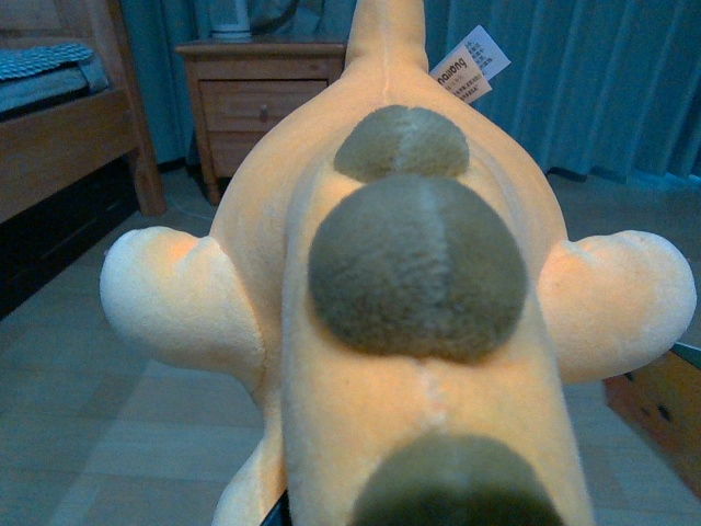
Ranking the toy at x=415, y=274 and the surface at x=50, y=469 by distance from the camera, which comes out farther?
Answer:
the surface at x=50, y=469
Of the surface at x=142, y=232 and the surface at x=90, y=493, which is a longer way from the camera?
Answer:
the surface at x=90, y=493
In this image, which is closer: the surface at x=181, y=281 or the surface at x=79, y=461?
Answer:
the surface at x=181, y=281
Give me the depth of the surface at x=192, y=429. Answer in mm. Roughly is fine.
Answer:
approx. 713 millimetres
Depth of the surface at x=125, y=321 from the viewer? Answer in mm. Roughly is fine.
Answer:
approx. 121 millimetres
what is distance between the surface at x=181, y=281 and the toy at x=415, y=274
Answer in mm. Roughly is fine.
Answer:
approx. 89 millimetres
